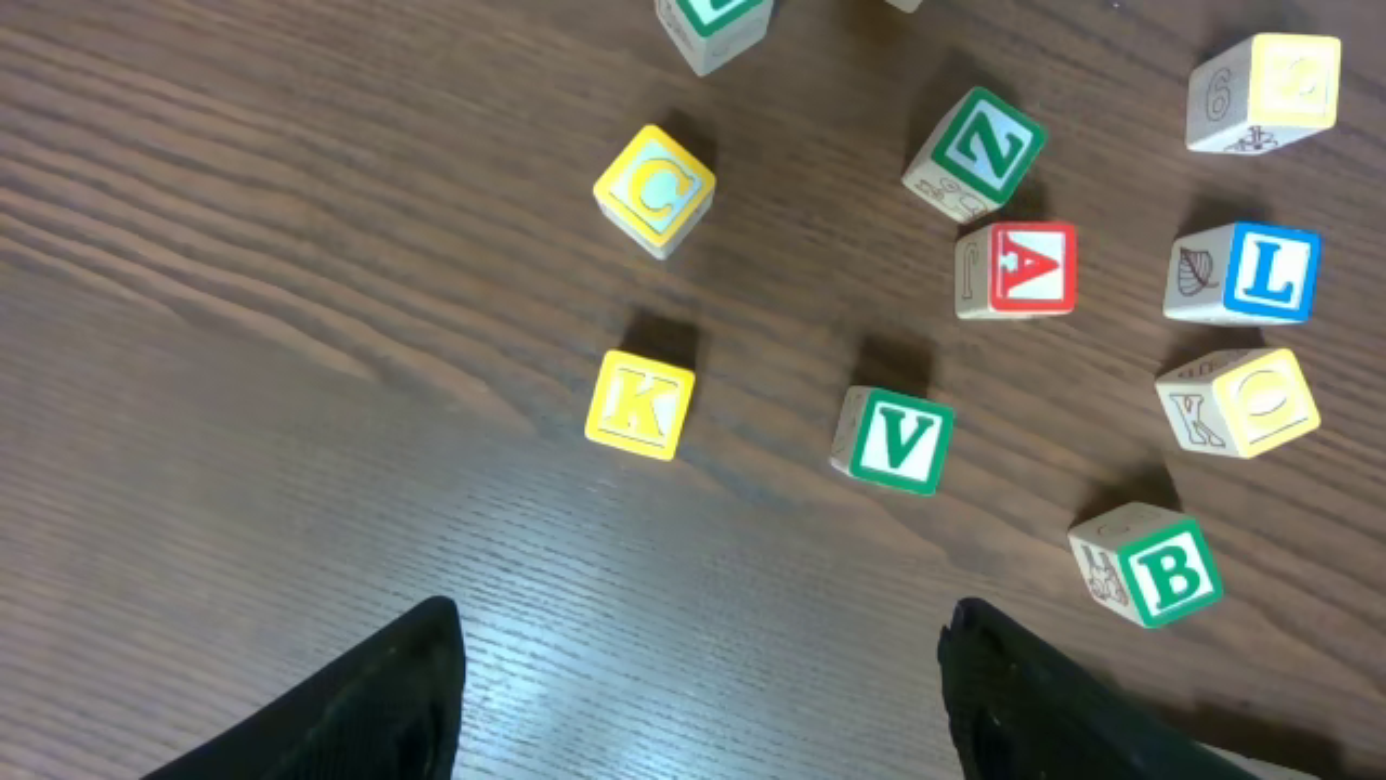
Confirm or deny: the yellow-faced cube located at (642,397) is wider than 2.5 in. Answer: No.
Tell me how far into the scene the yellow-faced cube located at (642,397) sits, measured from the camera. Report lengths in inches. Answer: About 9 in.
